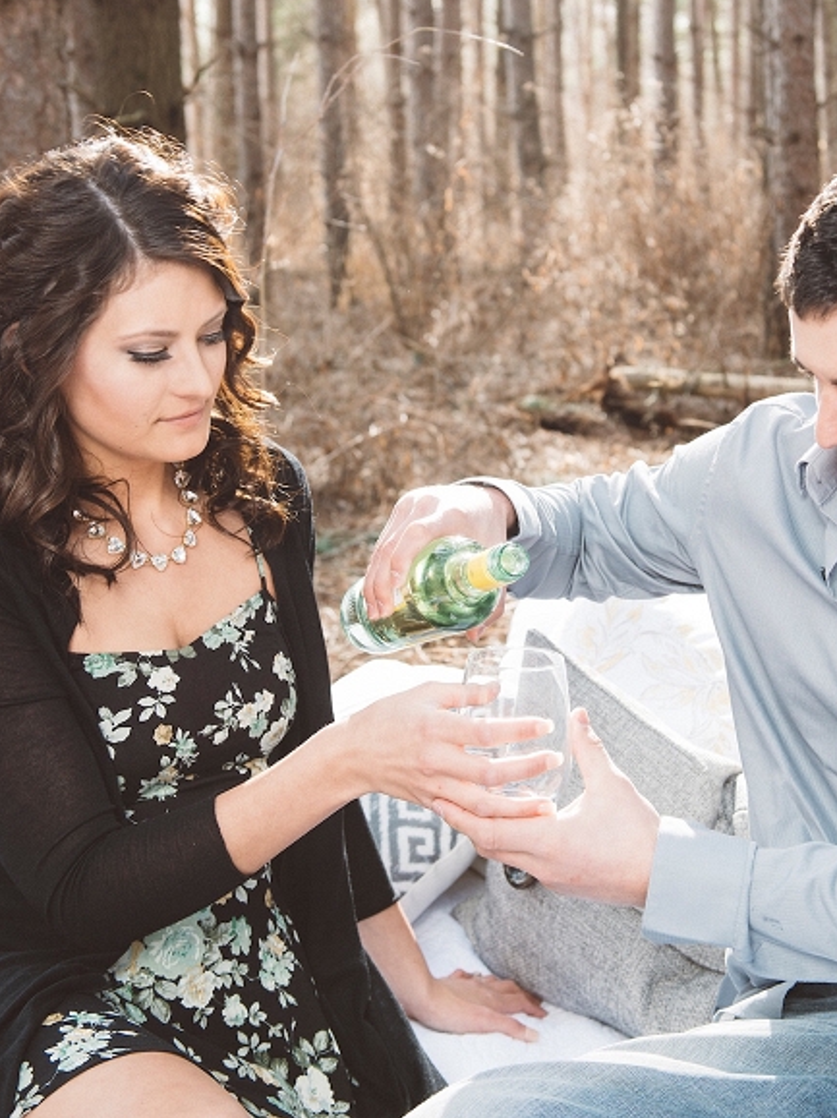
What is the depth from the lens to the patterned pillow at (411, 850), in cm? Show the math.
Edge pixels: (366, 796), (424, 912)
Actual size across the view ≈ 27.6 cm
Size in pixels = √((424 − 366)² + (912 − 796)²) = 130 px
Focal length ≈ 1450 px
Depth = focal length × actual size / size in pixels = 1450 × 27.6 / 130 = 307.8 cm
